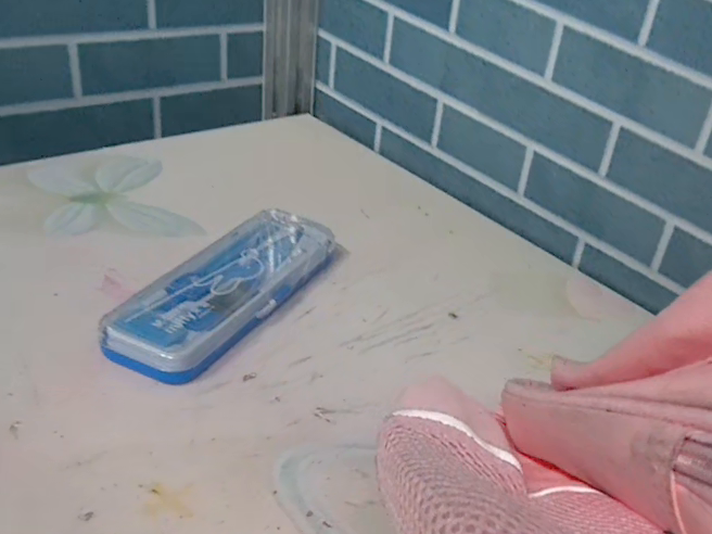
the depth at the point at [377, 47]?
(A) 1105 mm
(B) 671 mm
B

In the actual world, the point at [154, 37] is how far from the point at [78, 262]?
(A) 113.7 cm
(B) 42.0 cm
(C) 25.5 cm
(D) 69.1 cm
C

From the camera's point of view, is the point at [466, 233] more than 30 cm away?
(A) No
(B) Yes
B

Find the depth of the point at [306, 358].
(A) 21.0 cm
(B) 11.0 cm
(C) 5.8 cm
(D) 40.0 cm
D

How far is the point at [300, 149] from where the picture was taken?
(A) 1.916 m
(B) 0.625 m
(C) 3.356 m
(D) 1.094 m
B

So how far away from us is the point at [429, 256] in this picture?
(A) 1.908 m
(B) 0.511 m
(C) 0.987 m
B

